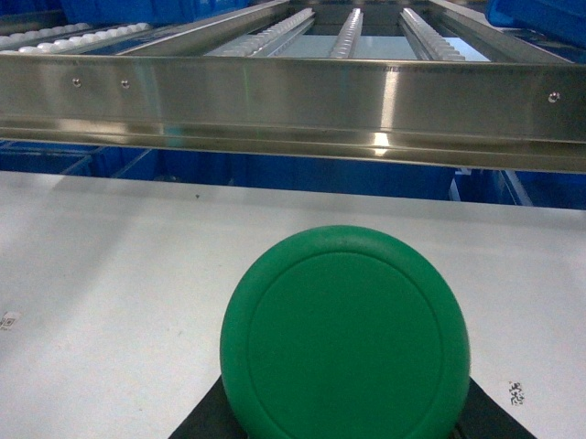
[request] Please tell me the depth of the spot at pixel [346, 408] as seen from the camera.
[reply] 63 millimeters
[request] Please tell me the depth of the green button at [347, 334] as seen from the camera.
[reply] 64 millimeters
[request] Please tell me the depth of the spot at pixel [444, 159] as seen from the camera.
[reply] 371 millimeters
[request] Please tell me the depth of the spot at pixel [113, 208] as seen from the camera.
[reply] 474 millimeters
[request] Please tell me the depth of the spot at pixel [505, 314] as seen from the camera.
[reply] 340 millimeters
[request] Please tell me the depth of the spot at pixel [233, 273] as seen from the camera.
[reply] 387 millimeters
